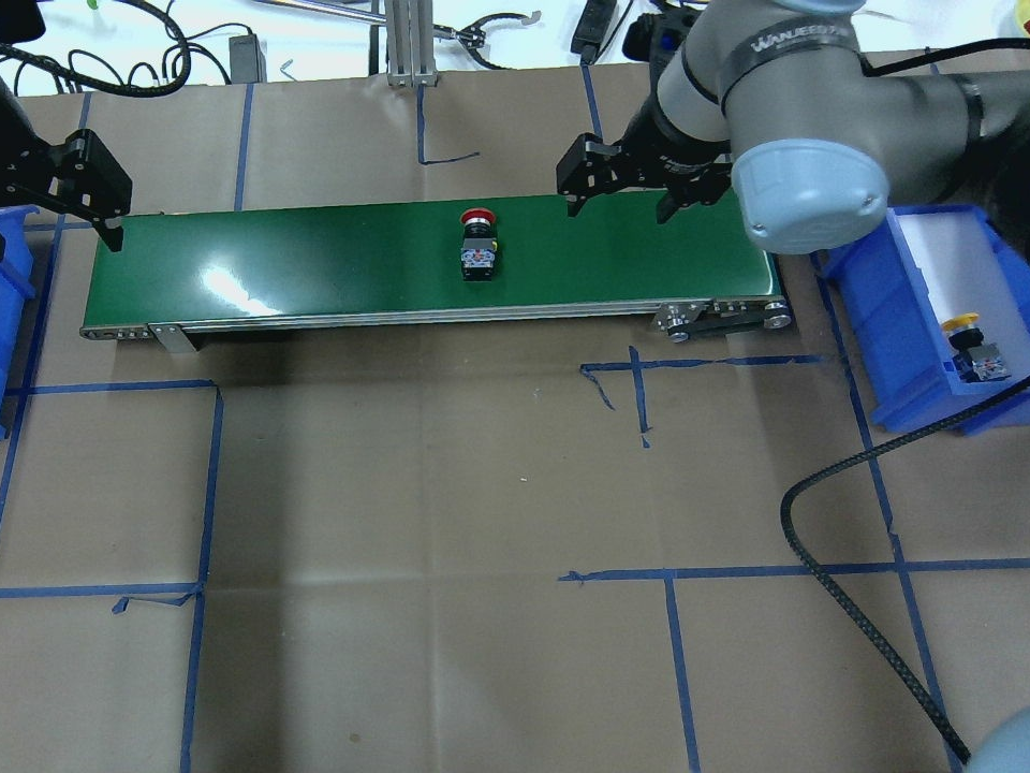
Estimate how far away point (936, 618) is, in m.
0.745
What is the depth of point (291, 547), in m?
0.807
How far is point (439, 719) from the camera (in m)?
0.729
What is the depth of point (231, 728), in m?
0.739
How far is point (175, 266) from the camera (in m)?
0.883
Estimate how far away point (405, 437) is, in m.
0.855
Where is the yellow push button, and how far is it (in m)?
(976, 362), 0.797 m
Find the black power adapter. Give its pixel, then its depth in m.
(247, 57), 1.209 m
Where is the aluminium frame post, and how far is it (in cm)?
(409, 24), 97.4 cm
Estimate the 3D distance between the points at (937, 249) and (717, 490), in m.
0.400
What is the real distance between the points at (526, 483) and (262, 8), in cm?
94.3
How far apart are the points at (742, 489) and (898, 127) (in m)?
0.479
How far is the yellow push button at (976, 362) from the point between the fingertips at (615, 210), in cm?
43.2
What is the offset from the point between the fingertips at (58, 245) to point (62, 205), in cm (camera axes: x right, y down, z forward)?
3.5, -1.4, -6.8
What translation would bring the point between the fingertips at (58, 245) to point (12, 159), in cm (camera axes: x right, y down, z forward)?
2.6, -3.1, -11.5
